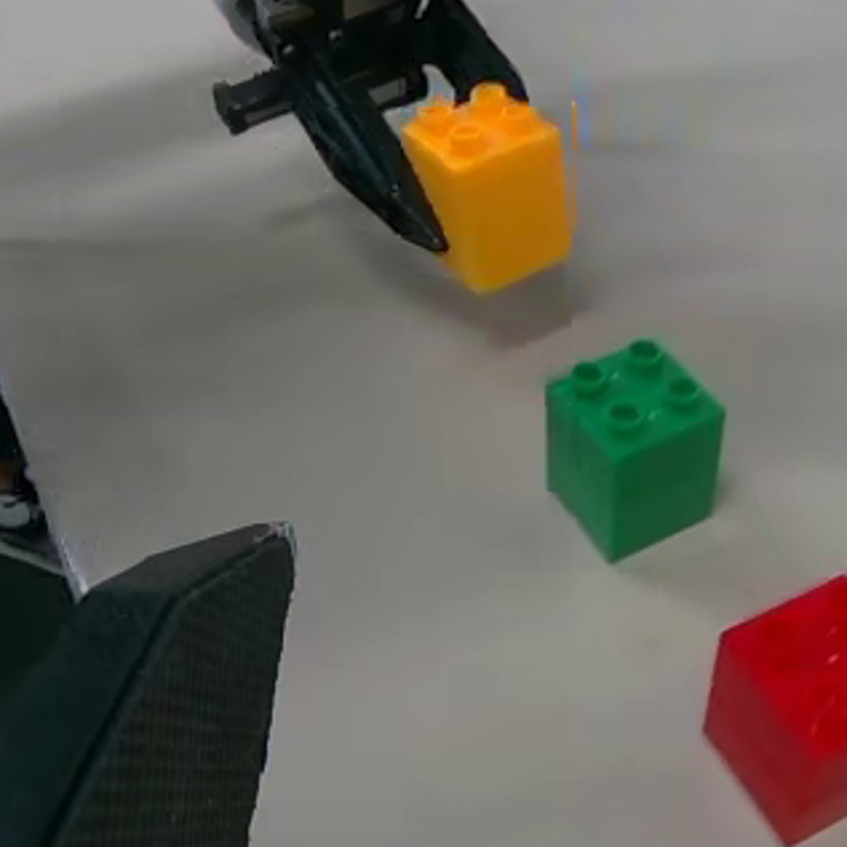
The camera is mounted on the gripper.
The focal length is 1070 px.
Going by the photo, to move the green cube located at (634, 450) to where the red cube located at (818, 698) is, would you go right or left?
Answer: right
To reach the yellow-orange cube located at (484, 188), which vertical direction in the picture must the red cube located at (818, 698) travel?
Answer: up
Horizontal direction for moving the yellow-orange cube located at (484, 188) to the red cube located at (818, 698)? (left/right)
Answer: right
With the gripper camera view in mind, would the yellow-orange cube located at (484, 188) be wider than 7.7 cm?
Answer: Nope
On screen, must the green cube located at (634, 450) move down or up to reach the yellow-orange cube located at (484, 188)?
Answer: up
